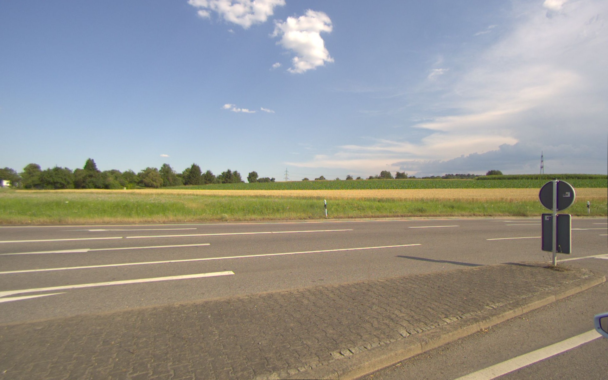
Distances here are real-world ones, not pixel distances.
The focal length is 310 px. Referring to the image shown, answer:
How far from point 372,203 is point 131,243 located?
16514 millimetres

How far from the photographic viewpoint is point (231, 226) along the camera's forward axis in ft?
42.4

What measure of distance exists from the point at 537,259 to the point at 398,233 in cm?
496

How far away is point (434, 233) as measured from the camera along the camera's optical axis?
11.6 m

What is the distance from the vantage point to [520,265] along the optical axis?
20.4ft

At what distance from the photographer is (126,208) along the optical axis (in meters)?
16.9

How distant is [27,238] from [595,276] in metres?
13.8

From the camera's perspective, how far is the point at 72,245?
833 cm

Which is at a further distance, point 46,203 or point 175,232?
point 46,203

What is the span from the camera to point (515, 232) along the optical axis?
39.9 ft

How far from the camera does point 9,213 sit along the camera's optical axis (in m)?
13.6

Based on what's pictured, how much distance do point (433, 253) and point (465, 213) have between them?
46.4 feet

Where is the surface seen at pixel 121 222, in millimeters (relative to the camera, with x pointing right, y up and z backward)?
(-8135, -1277, -13739)

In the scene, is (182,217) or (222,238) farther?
(182,217)

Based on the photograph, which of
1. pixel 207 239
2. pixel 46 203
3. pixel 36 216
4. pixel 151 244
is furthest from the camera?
pixel 46 203

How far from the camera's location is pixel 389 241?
9681 millimetres

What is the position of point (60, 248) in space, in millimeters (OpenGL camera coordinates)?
(-6165, -1345, -7811)

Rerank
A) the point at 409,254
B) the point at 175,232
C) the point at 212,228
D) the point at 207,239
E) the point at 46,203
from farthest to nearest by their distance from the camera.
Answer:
the point at 46,203 → the point at 212,228 → the point at 175,232 → the point at 207,239 → the point at 409,254

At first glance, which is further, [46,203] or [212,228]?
[46,203]

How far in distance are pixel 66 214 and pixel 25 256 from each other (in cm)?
862

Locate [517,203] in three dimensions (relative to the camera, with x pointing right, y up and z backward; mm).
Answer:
(16599, -829, -24458)

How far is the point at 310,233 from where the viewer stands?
11158 millimetres

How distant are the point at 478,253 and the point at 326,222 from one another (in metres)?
7.80
